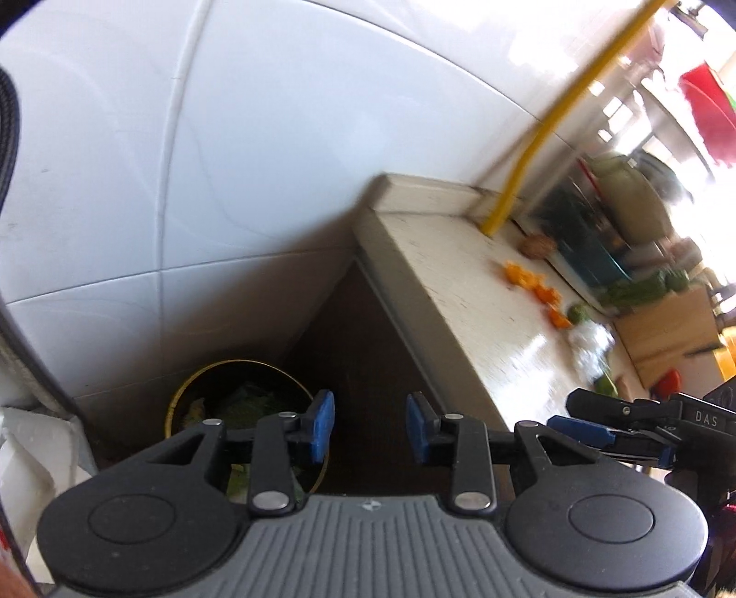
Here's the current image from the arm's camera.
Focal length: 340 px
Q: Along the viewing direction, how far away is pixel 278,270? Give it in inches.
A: About 14.9 inches from the camera.
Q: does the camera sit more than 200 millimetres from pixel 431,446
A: No.
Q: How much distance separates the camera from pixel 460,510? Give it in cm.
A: It's about 5.7 centimetres away.
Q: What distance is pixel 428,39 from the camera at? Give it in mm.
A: The camera is 189 millimetres from pixel 428,39.
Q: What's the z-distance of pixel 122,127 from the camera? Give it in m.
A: Approximately 0.142 metres.
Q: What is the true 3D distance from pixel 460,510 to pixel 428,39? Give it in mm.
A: That's roughly 275 millimetres.
